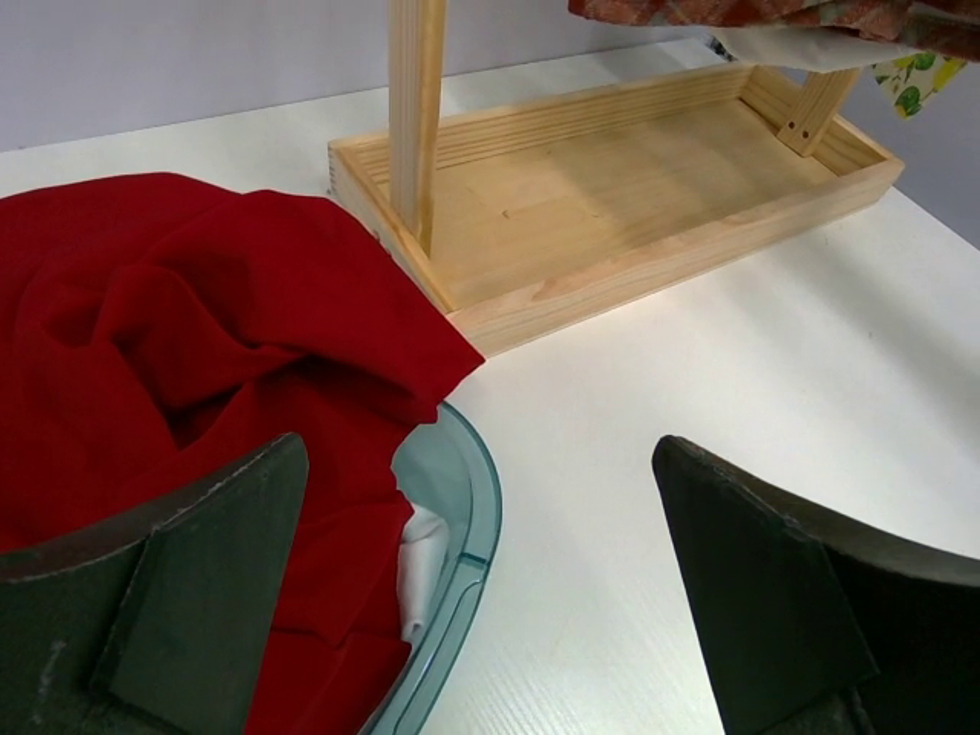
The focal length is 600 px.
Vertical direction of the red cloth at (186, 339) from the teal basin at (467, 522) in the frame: up
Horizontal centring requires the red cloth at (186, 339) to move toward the right.
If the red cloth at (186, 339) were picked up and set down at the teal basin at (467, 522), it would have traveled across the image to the right.
